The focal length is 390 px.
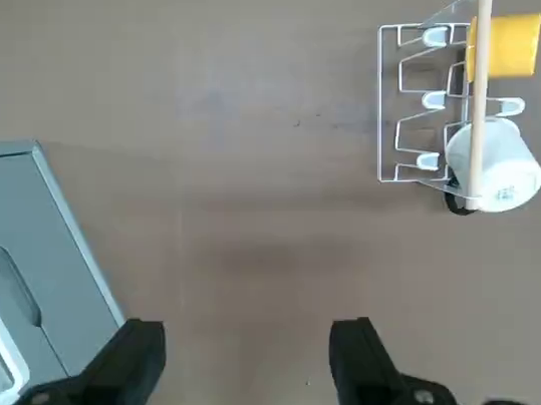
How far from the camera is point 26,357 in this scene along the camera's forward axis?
1.404 feet

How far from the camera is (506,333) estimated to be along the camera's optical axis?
656 millimetres

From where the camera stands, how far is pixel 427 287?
0.639 meters

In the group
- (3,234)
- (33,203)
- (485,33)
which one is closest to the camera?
(485,33)

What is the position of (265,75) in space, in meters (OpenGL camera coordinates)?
(-0.007, 0.187, -0.573)

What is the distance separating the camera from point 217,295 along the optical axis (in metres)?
0.638

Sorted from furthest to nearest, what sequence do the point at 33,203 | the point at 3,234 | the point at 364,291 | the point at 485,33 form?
the point at 364,291 → the point at 33,203 → the point at 3,234 → the point at 485,33

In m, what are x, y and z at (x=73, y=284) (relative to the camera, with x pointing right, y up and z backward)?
(-0.284, -0.118, -0.560)

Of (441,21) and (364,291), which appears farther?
(364,291)

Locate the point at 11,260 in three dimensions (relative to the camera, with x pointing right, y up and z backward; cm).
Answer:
(-30.8, -6.9, -46.1)

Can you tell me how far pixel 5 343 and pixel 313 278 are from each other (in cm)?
41.8

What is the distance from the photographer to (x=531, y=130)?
0.590 metres

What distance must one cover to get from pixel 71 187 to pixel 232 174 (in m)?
0.250

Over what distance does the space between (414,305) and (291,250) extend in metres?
0.229

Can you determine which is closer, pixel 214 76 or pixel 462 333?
pixel 214 76

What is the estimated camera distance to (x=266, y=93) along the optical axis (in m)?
0.577

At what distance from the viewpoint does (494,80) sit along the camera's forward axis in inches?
22.65

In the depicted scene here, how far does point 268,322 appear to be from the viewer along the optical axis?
25.53 inches

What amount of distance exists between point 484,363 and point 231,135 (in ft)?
1.913

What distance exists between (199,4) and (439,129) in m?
0.399

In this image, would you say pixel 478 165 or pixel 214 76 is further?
pixel 214 76

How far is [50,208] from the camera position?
573 mm

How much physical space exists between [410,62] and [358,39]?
0.083 metres
